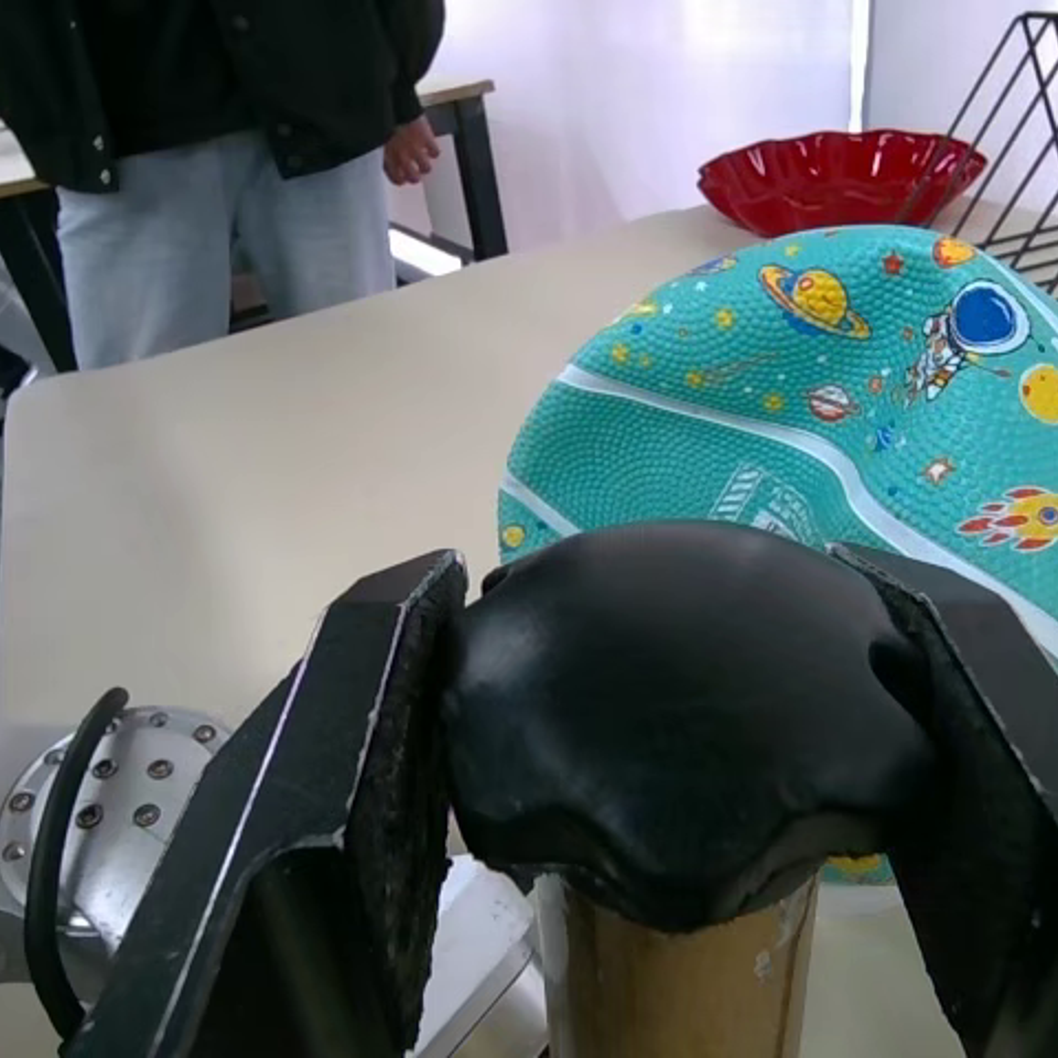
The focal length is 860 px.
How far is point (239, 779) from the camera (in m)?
0.063
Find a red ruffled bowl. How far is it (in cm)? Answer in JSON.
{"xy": [827, 177], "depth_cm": 81.1}
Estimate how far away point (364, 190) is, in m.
1.015
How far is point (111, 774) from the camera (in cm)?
20.4
